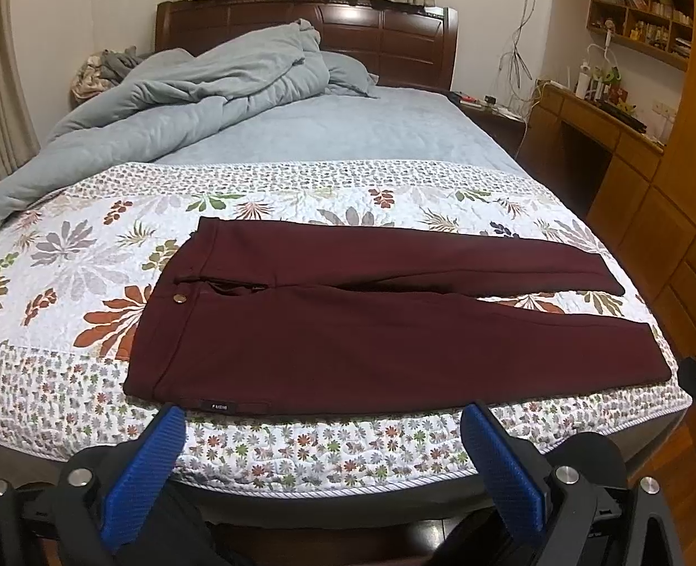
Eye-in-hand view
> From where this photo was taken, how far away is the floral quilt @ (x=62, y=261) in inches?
19.3 inches
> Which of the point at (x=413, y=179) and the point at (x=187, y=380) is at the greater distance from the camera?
the point at (x=413, y=179)
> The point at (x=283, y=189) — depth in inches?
30.7 inches
